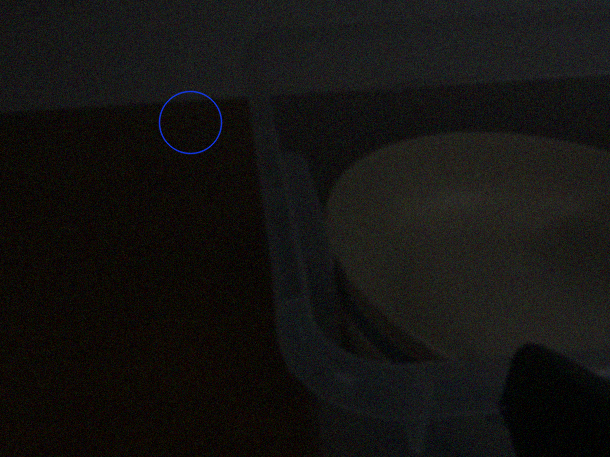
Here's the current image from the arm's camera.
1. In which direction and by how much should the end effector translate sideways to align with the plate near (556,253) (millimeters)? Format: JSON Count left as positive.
{"left_mm": -182}
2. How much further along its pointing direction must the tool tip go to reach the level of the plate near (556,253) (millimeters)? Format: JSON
{"result_mm": 205}
